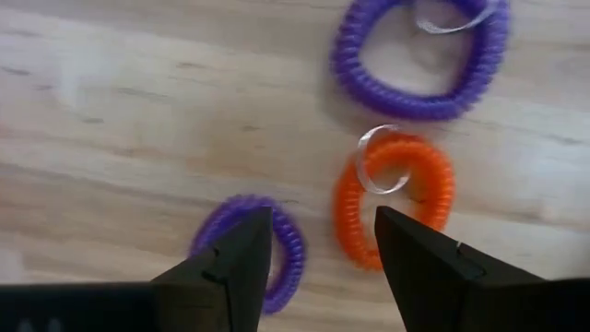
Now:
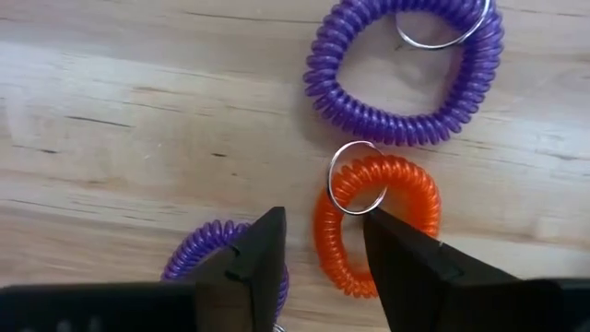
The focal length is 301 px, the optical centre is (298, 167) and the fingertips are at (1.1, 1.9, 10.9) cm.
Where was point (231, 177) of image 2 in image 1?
[259, 149]
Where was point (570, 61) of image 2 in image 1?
[570, 49]
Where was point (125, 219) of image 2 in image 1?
[159, 188]
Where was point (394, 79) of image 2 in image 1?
[411, 61]
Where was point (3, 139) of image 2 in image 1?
[57, 108]
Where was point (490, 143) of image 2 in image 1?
[498, 124]
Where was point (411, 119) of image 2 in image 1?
[426, 98]
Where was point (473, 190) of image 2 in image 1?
[481, 169]
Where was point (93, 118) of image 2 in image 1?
[137, 90]
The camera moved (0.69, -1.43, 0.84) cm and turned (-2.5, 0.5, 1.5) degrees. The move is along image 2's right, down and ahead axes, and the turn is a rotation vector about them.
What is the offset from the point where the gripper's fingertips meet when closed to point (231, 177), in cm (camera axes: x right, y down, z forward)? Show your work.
Same point in image 1: (259, 149)
Lens distortion: small
Corrected for the turn = (259, 149) rotated by (2.5, -0.5, -1.5) degrees = (256, 137)
Disparity in y = 137 − 177 = -40 px
Pixels from centre = 137 − 167 = -30 px
Depth = (focal length × move down − pixels from centre × move ahead) ÷ disparity = (301 × (-1.43) − (-30) × 0.84) ÷ (-40) = (-430.43 − (-25.2)) ÷ (-40) = -405.23 ÷ (-40) = 10.1 cm
Right of the camera = (x − centre x) × depth ÷ focal length = (231 − 298) × 10.1 ÷ 301 = -2.2 cm
Down from the camera = (y − centre y) × depth ÷ focal length = (177 − 167) × 10.1 ÷ 301 = 0.3 cm
Offset = (right, down, depth) − fingertips = (-2.2, 0.3, 10.1) − (1.1, 1.9, 10.9) = (-3.3, -1.6, -0.8) cm
Would the fingertips close on that exact spot? maybe
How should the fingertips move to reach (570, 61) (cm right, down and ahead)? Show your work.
Same point in image 1: (570, 49)
Lens distortion: small
Corrected for the turn = (570, 49) rotated by (2.5, -0.5, -1.5) degrees = (567, 27)
Disparity in y = 27 − 61 = -34 px
Pixels from centre = 27 − 167 = -140 px
Depth = (focal length × move down − pixels from centre × move ahead) ÷ disparity = (301 × (-1.43) − (-140) × 0.84) ÷ (-34) = (-430.43 − (-117.6)) ÷ (-34) = -312.83 ÷ (-34) = 9.2 cm
Right of the camera = (x − centre x) × depth ÷ focal length = (570 − 298) × 9.2 ÷ 301 = 8.3 cm
Down from the camera = (y − centre y) × depth ÷ focal length = (61 − 167) × 9.2 ÷ 301 = -3.2 cm
Offset = (right, down, depth) − fingertips = (8.3, -3.2, 9.2) − (1.1, 1.9, 10.9) = (7.2, -5.1, -1.7) cm
Would the fingertips close on that exact spot? no
